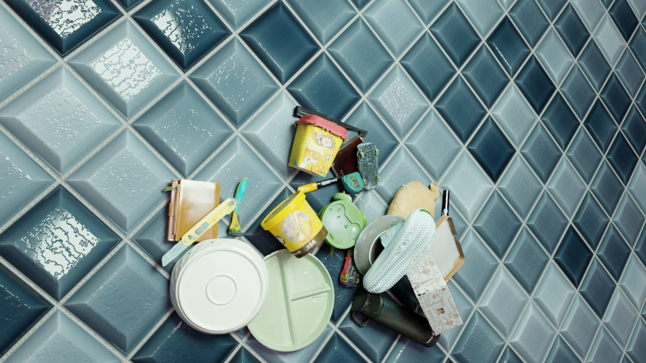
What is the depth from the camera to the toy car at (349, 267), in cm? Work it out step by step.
Edge pixels: (353, 248), (341, 285)
Physical size across the view ~ 9.8 cm
Size in pixels = sqrt((353 - 341)**2 + (285 - 248)**2) = 39 px
Focal length ~ 460 px
Depth = focal length * physical size / size in pixels = 460 * 9.8 / 39 = 115.6 cm
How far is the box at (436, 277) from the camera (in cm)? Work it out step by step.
Edge pixels: (447, 216), (434, 334)
Physical size across the view ~ 30.4 cm
Size in pixels = sqrt((447 - 434)**2 + (334 - 216)**2) = 119 px
Depth = focal length * physical size / size in pixels = 460 * 30.4 / 119 = 117.5 cm
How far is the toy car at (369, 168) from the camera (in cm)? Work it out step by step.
Edge pixels: (366, 142), (369, 189)
Physical size across the view ~ 12.2 cm
Size in pixels = sqrt((369 - 366)**2 + (189 - 142)**2) = 47 px
Depth = focal length * physical size / size in pixels = 460 * 12.2 / 47 = 119.4 cm
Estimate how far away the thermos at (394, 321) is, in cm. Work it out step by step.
Edge pixels: (351, 305), (439, 336)
Physical size across the view ~ 23.6 cm
Size in pixels = sqrt((439 - 351)**2 + (336 - 305)**2) = 93 px
Depth = focal length * physical size / size in pixels = 460 * 23.6 / 93 = 116.7 cm
